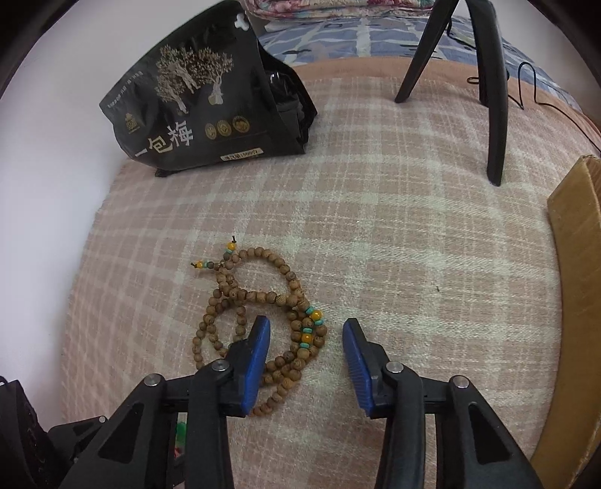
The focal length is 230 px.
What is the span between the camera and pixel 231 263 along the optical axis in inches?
6.22

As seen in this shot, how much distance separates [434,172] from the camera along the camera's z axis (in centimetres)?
14.3

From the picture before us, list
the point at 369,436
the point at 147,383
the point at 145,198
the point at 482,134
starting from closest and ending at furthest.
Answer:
the point at 147,383, the point at 369,436, the point at 482,134, the point at 145,198

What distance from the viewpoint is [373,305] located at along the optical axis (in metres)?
0.125

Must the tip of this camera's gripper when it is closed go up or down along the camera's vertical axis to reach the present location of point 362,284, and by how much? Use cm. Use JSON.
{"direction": "up", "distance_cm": 2.3}

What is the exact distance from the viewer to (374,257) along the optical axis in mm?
135

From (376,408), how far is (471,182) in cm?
16.3

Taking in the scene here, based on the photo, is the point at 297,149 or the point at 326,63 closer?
the point at 297,149

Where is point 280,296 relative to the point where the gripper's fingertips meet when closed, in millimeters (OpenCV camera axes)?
(-14, -16, 5)

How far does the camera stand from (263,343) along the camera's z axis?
10.0 centimetres

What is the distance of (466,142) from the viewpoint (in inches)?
5.68

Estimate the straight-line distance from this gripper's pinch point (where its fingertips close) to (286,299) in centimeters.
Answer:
1.8

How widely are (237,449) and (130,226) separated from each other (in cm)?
28.5

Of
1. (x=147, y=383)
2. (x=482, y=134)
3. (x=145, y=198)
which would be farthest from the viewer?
(x=145, y=198)

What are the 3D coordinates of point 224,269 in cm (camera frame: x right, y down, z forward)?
(-5.5, 0.5, 15.8)

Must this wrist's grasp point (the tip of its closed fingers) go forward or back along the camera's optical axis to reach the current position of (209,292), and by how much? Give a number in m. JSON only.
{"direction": "forward", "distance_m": 0.035}

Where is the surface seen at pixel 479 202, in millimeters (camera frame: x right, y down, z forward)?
(125, -41, 124)

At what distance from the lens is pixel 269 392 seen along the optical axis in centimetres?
12.4

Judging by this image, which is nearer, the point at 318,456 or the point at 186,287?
the point at 318,456

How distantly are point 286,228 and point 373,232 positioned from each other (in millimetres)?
60

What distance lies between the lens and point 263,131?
0.165 metres

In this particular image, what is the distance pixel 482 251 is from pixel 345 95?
0.701 feet

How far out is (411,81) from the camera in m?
0.159

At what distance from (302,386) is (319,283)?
6.3 centimetres

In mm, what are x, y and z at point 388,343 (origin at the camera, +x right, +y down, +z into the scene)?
(47, 45, 115)

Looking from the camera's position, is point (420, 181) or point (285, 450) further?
point (420, 181)

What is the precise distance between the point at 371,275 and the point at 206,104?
0.190 metres
